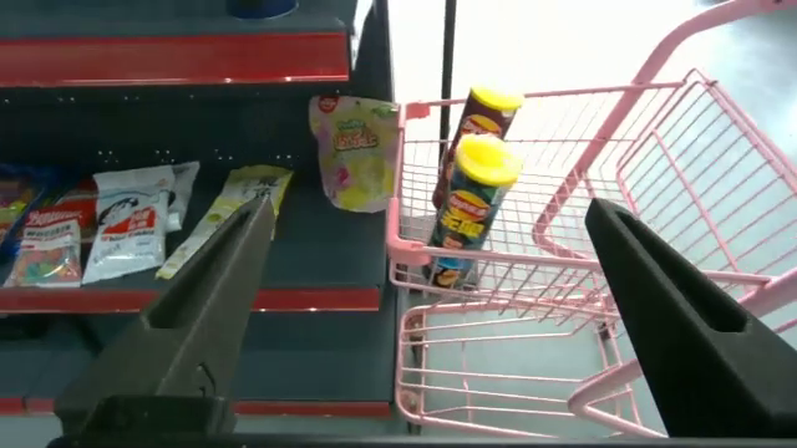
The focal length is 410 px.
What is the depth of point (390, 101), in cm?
73.2
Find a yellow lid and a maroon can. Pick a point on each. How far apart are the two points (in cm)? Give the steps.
Yellow lid: pixel (488, 162), depth ≈ 40.3 cm
Maroon can: pixel (491, 105), depth ≈ 49.8 cm
Offset across the image ≈ 8.8 cm
Depth offset = 49.8 - 40.3 = 9.5 cm
Straight-line distance = √(offset across the image² + depth offset²) = √(8.8² + 9.5²) = 12.9 cm
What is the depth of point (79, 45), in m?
0.363
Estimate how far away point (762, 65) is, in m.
2.268
